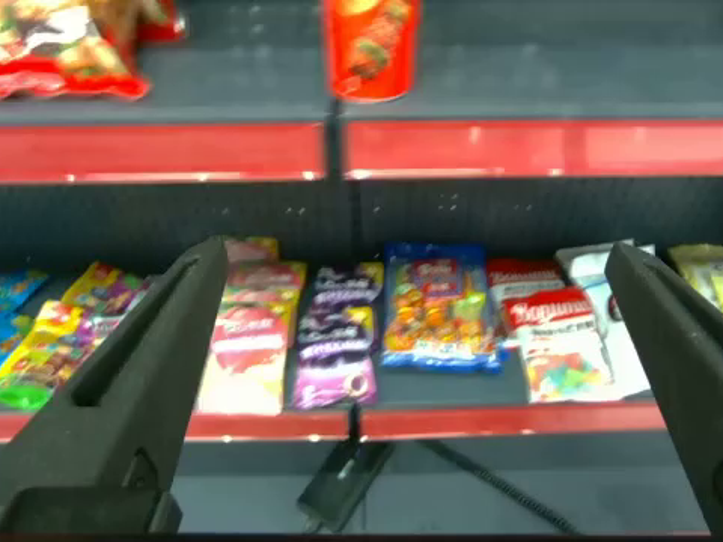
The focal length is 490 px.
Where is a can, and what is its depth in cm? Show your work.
Location: (369, 24)
Endpoints: (327, 51), (414, 51)
Span in the image = 414 - 327 = 87 px
Actual span: about 6.5 cm
Distance = focal length * actual span / span in the image = 490 * 6.5 / 87 = 36.6 cm
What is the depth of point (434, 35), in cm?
48.1
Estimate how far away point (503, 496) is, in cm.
96.0
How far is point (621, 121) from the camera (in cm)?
36.0
